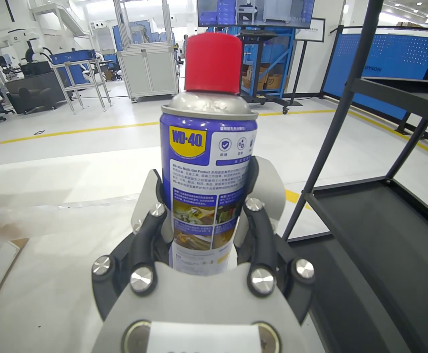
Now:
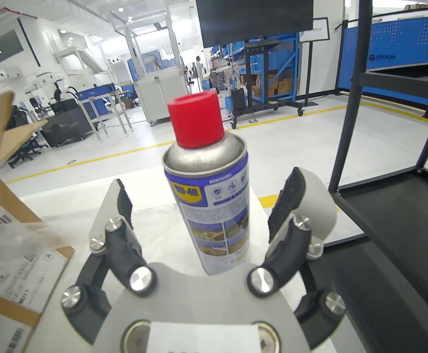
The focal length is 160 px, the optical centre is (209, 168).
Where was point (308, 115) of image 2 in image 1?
[292, 115]
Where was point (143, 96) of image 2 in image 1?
[127, 69]
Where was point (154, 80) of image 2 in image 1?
[140, 52]
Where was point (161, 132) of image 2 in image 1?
[142, 111]
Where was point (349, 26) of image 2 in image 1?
[343, 32]
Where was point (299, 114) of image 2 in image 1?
[284, 112]
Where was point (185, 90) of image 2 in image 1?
[173, 69]
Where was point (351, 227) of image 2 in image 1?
[318, 225]
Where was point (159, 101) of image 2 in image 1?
[143, 77]
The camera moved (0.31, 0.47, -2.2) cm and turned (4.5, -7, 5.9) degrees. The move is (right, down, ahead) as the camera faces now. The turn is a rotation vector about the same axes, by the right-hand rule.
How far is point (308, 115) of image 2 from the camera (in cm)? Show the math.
Same point in image 1: (292, 115)
Lens distortion: small
With the camera's turn undone = (292, 115) rotated by (-4.5, 7, -5.9) degrees = (310, 116)
Shift in x = 310 - 308 = 2 px, too small to triangulate
Depth by eye ≈ 211.6 cm
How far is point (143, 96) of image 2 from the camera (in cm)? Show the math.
Same point in image 1: (127, 69)
Lens distortion: small
With the camera's turn undone = (127, 69) rotated by (-4.5, 7, -5.9) degrees = (145, 97)
Shift in x = 145 - 143 = 2 px, too small to triangulate
Depth by eye ≈ 322.5 cm
